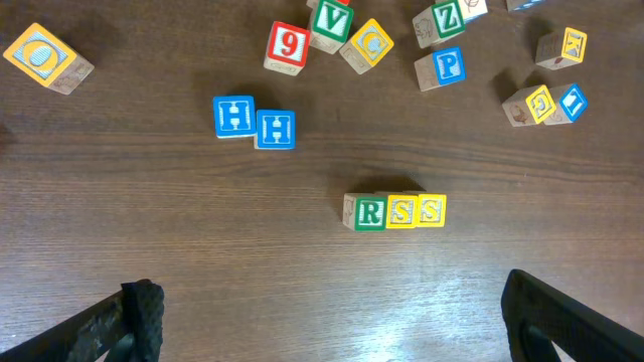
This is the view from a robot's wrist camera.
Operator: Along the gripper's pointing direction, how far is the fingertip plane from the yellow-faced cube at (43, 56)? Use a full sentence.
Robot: For the fingertips to be even with the yellow-faced cube at (43, 56), the arm must advance 6 inches.
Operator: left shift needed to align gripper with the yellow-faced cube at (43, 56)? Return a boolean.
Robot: true
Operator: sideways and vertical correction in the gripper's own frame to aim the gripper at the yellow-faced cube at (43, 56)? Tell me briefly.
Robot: It's 7 inches to the left and 2 inches up.
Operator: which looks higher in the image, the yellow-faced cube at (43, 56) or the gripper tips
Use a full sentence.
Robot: In the image, the yellow-faced cube at (43, 56) appears higher than the gripper tips.
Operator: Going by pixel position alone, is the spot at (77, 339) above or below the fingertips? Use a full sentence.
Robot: In the picture, the spot at (77, 339) is below the fingertips.
